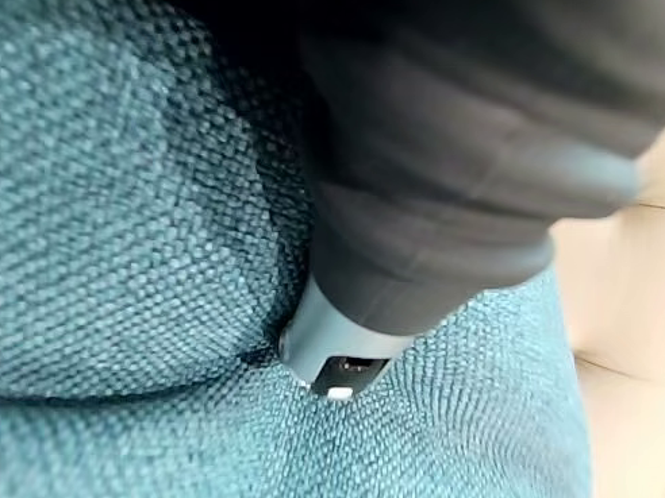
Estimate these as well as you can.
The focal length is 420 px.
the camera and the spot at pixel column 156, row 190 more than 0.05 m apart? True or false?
true
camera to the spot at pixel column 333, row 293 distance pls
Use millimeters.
I'd say 90 mm.
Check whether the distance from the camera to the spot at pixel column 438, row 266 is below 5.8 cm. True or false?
false
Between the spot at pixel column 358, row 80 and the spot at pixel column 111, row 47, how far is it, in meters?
~0.05 m
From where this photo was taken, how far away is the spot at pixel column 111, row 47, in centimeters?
Maybe 8 cm.
